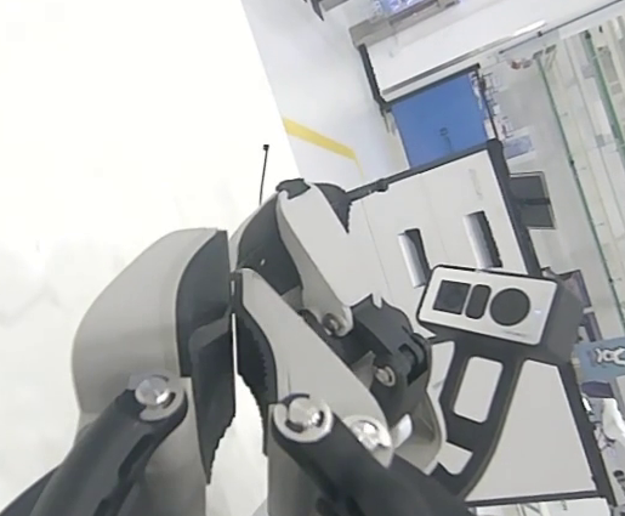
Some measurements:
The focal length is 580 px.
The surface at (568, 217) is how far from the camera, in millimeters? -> 4123 millimeters
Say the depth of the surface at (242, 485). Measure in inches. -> 14.5 inches
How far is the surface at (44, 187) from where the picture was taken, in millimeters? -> 256 millimeters
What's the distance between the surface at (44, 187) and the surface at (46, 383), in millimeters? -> 96 millimeters
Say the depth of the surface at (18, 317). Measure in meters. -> 0.220 meters
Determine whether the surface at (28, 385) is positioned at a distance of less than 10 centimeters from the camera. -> no
